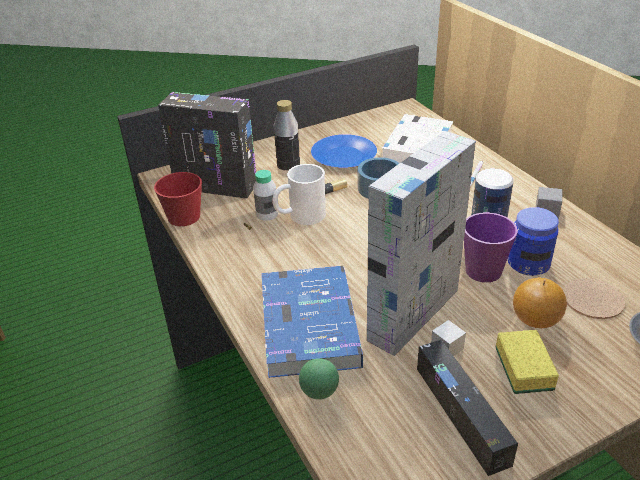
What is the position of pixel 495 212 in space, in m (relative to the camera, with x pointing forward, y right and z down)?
(1.197, 0.314, -0.049)

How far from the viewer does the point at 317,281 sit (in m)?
1.120

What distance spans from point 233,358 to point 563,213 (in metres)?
0.999

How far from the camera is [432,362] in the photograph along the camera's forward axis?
0.943 m

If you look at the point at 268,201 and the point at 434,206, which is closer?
the point at 434,206

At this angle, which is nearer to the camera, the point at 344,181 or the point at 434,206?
the point at 434,206

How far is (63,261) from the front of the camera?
225.9cm

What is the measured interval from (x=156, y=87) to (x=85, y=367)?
6.147 feet

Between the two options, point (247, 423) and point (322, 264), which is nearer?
point (322, 264)

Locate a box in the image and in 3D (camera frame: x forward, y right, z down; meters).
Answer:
[467,408], at (0.877, 0.193, 0.221)

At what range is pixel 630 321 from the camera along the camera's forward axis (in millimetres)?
1028

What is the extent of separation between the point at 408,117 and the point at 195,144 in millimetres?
530

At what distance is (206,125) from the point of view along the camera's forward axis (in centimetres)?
130.1

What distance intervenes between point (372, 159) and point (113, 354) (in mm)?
998

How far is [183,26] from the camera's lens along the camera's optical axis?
11.893 ft

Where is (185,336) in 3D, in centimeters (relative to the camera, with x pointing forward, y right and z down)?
(180.1, -36.2, 26.0)

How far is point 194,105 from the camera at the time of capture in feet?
4.253

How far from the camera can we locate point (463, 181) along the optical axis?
98.0 centimetres
